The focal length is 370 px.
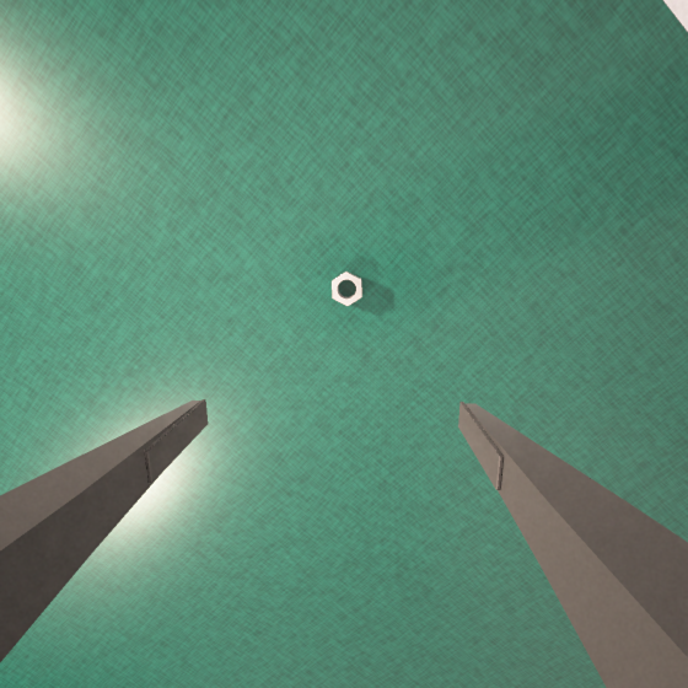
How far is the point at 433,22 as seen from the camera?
208 millimetres

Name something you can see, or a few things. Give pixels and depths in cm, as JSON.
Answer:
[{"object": "nut", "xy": [339, 295], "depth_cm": 24.1}]

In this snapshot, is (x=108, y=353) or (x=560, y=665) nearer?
(x=108, y=353)

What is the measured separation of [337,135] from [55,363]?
10.25 inches

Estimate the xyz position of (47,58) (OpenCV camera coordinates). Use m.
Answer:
(-0.182, -0.175, 0.224)

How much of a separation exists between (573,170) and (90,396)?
368 millimetres

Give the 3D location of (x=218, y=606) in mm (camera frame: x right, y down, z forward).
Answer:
(-112, 232, 324)

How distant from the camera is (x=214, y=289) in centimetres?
25.4

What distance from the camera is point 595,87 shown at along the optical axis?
0.211 meters

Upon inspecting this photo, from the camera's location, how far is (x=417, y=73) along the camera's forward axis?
0.705 ft

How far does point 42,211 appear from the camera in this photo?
24.8 centimetres

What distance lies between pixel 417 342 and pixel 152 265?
0.623 feet

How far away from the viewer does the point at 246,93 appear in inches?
8.77

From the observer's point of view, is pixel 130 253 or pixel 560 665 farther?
pixel 560 665

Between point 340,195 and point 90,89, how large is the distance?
0.168 meters

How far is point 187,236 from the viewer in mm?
246

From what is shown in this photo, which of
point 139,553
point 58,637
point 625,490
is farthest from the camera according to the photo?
point 58,637

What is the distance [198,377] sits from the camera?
0.271 metres
